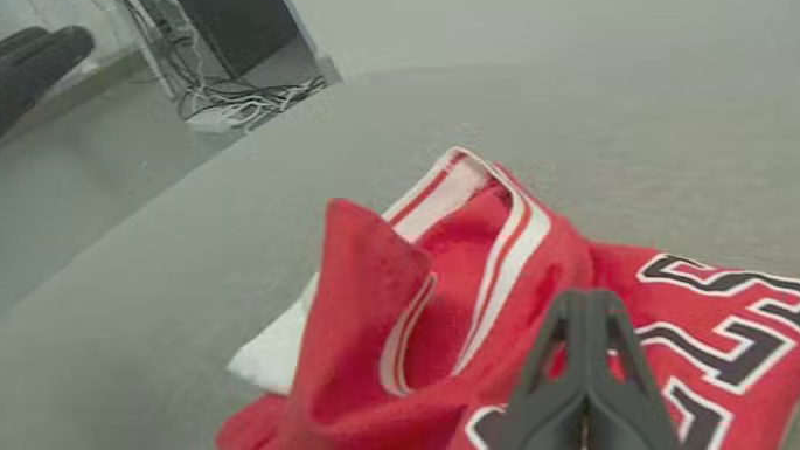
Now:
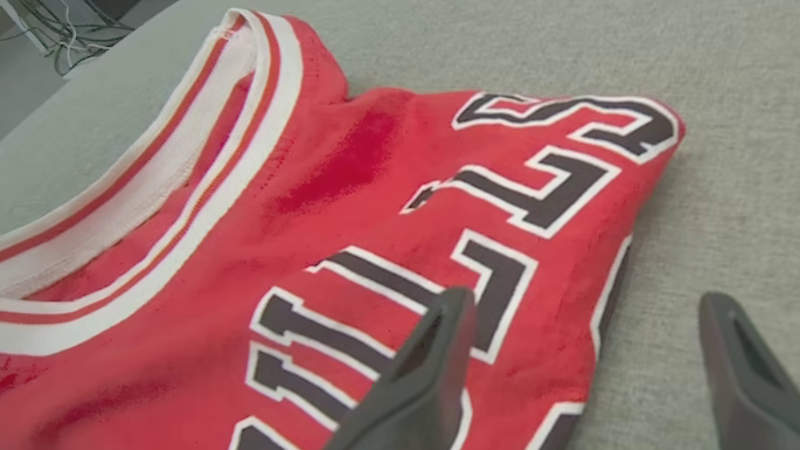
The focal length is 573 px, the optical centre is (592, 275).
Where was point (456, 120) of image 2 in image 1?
[641, 274]
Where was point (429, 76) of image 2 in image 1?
[582, 207]
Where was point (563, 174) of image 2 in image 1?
[747, 342]
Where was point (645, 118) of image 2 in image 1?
out of view
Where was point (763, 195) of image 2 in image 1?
out of view
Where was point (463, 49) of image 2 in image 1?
[613, 186]
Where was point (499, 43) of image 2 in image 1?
[647, 185]
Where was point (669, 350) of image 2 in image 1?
out of view
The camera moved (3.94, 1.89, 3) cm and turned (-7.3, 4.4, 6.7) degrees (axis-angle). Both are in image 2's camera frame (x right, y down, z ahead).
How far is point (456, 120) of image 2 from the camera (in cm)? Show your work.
Match in image 1: (641, 274)
Lens distortion: small
Corrected for the turn = (641, 274) rotated by (7.3, -4.4, -6.7) degrees = (592, 198)
Parallax in x = 592 - 456 = 136 px
Pixels from centre = 592 - 592 = 0 px
Depth = (focal length * move right - pixels from centre * move ahead) / parallax = (573 * 3.94 - 0 * 3) / 136 = (2257.62 - 0) / 136 = 2257.62 / 136 = 16.6 cm
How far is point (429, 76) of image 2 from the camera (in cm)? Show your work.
Match in image 1: (582, 207)
Lens distortion: small
Corrected for the turn = (582, 207) rotated by (7.3, -4.4, -6.7) degrees = (525, 135)
Parallax in x = 525 - 429 = 96 px
Pixels from centre = 525 - 592 = -67 px
Depth = (focal length * move right - pixels from centre * move ahead) / parallax = (573 * 3.94 - (-67) * 3) / 96 = (2257.62 - (-201)) / 96 = 2458.62 / 96 = 25.6 cm
